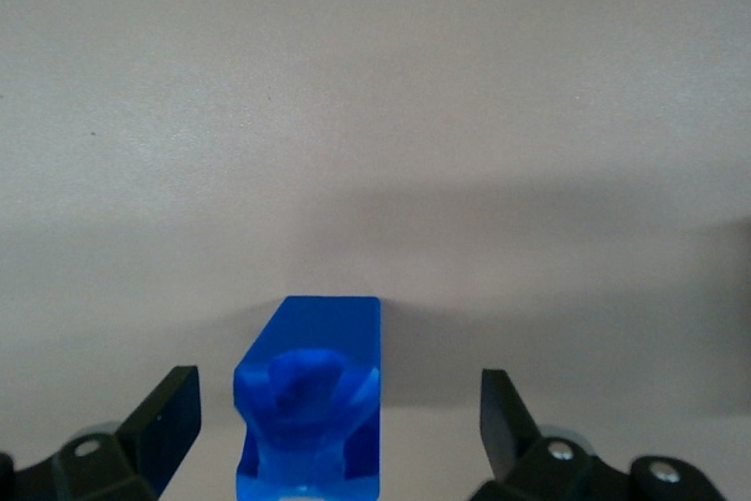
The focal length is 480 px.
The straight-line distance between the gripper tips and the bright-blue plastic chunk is 14 millimetres.
